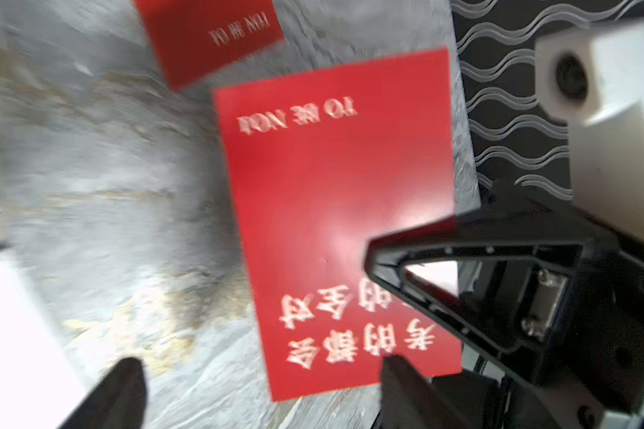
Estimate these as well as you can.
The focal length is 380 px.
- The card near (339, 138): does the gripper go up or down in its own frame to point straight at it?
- Up.
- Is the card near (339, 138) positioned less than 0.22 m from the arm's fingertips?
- Yes.
